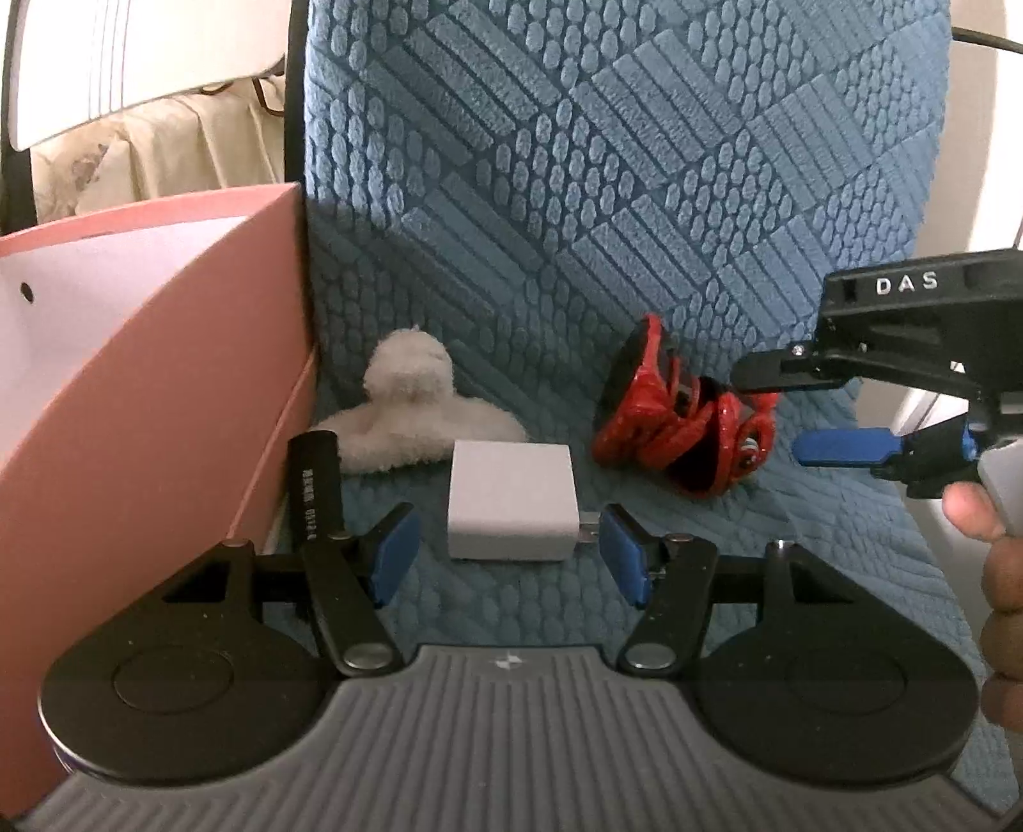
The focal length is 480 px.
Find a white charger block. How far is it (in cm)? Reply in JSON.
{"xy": [513, 507], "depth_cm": 18.6}
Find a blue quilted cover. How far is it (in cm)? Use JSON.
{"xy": [523, 177], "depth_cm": 19.8}
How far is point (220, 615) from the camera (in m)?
0.061
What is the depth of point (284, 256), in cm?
18.6
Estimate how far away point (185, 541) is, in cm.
11.8
